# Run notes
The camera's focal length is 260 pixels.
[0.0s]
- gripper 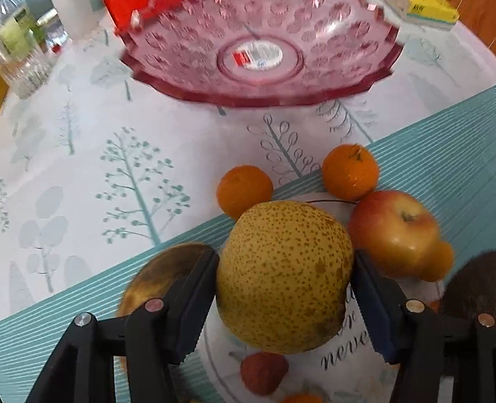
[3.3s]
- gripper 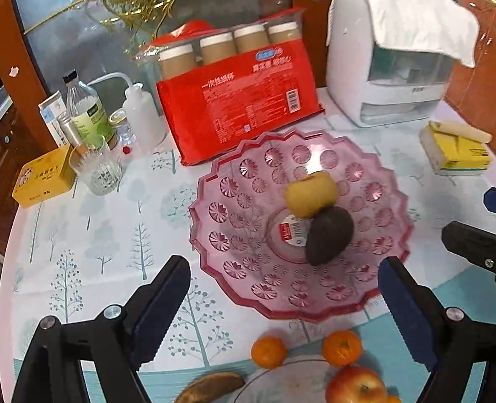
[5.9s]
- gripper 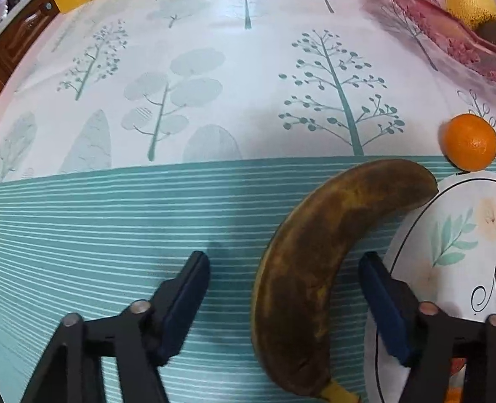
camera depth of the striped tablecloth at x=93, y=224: 146 mm
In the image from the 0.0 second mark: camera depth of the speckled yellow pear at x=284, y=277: 90 mm
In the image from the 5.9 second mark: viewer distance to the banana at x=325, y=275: 98 mm
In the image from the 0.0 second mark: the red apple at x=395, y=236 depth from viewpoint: 134 mm
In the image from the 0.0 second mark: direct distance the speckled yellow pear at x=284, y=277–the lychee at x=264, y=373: 92 mm
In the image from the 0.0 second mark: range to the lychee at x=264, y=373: 136 mm
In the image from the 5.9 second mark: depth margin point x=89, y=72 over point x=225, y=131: 44 mm
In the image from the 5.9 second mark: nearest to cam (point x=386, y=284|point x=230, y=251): Point x=386, y=284
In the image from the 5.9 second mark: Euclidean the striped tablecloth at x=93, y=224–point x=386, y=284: 164 mm
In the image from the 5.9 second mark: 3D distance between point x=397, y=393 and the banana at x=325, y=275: 91 mm
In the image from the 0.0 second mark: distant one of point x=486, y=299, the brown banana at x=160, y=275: The brown banana at x=160, y=275
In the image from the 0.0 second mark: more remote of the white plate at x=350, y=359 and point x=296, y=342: The white plate at x=350, y=359
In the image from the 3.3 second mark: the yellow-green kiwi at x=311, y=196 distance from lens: 320 mm
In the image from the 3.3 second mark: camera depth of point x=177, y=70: 350 mm
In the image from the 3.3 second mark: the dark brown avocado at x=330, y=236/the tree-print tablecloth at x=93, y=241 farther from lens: The tree-print tablecloth
